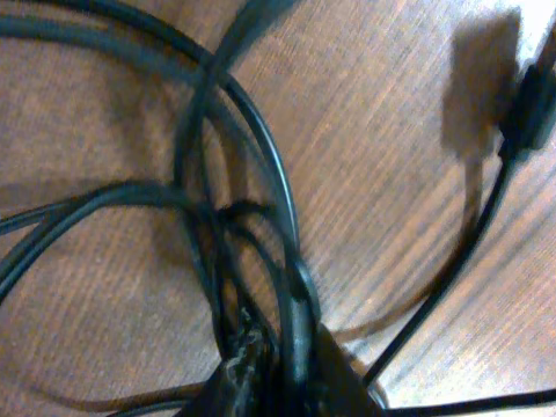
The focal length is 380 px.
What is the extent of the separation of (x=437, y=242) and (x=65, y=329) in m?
0.111

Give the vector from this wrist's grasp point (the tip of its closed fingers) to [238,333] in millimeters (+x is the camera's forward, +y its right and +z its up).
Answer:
(17, -15, -3)

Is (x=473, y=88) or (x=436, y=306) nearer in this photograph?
(x=473, y=88)

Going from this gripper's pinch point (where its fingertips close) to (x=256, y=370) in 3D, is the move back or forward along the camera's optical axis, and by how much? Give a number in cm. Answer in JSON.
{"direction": "back", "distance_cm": 2.5}

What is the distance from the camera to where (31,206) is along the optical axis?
9.6cm

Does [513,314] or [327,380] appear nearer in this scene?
[327,380]

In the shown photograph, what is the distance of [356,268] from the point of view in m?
0.109

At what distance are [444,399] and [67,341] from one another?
0.420 ft

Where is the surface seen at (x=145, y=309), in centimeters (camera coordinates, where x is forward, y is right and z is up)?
(11.0, -3.8, -2.9)

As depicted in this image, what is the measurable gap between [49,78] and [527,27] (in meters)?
0.111

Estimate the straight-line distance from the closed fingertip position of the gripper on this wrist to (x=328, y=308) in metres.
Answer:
0.023

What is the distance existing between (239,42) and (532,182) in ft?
0.286

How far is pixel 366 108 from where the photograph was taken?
0.299 ft

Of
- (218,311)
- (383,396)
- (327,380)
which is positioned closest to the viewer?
(327,380)

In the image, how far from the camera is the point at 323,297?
11.2 centimetres

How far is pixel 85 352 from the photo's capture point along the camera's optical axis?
4.53 inches

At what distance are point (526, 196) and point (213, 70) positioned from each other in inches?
3.59

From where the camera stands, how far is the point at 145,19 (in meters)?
0.081

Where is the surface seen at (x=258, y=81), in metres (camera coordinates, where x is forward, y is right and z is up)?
(0.088, -0.004, 0.029)

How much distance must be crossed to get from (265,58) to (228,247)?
49 millimetres

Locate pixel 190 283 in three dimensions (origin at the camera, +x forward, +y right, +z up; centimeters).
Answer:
(10.7, -2.5, -2.1)

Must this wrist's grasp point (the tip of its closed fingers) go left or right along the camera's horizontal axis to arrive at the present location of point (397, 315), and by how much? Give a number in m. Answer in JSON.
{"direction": "right", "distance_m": 0.035}

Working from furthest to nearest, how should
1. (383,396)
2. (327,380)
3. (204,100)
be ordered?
(383,396) → (204,100) → (327,380)

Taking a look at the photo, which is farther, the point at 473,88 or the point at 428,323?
the point at 428,323

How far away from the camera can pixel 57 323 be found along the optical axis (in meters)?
0.110

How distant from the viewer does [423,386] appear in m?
0.130

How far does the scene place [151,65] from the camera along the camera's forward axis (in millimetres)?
85
